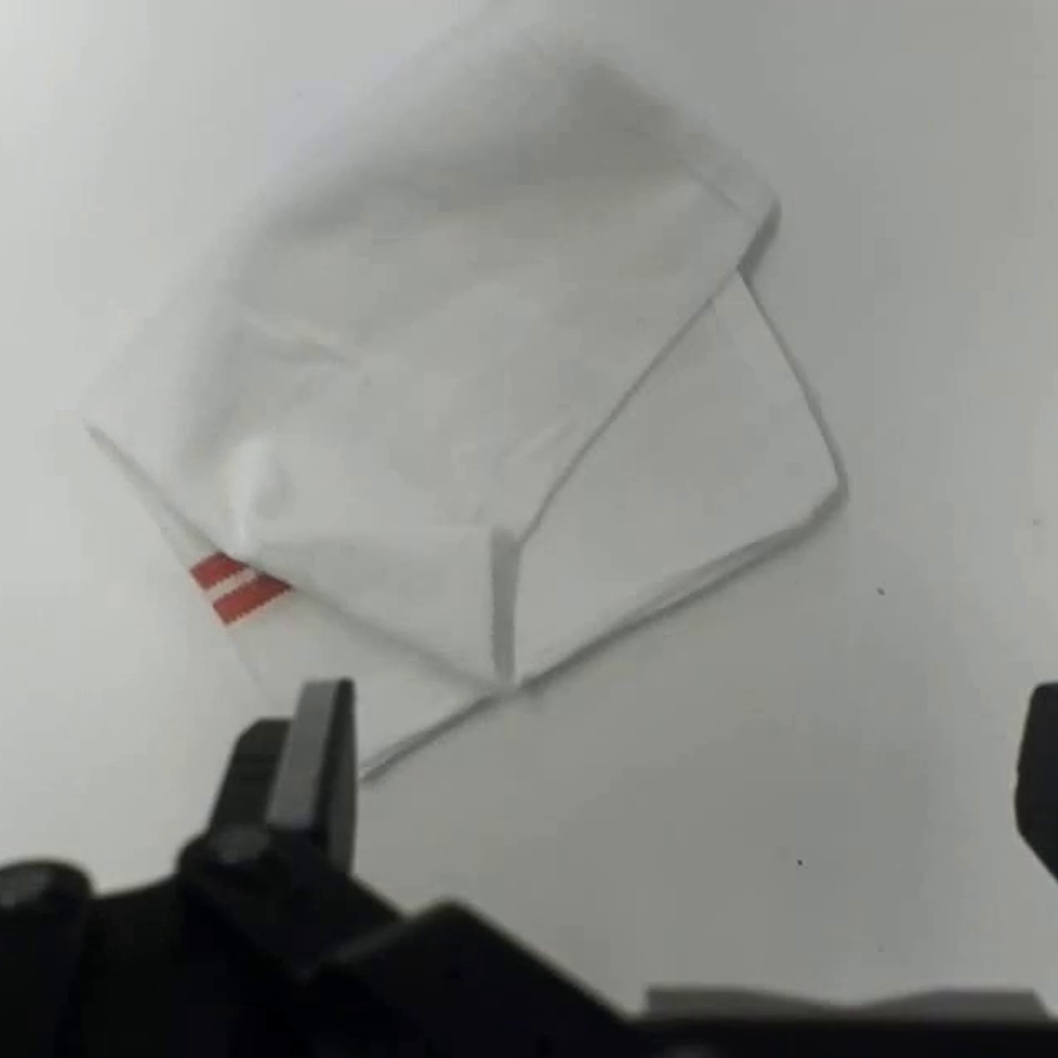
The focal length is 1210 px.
Prompt: How much distance separates the camera from the towel?
(A) 16.2 inches (B) 24.1 inches (C) 53.2 inches (D) 35.8 inches
Response: A

Prompt: Check whether the width of the towel is under 5.4 inches.
(A) Yes (B) No
Response: B

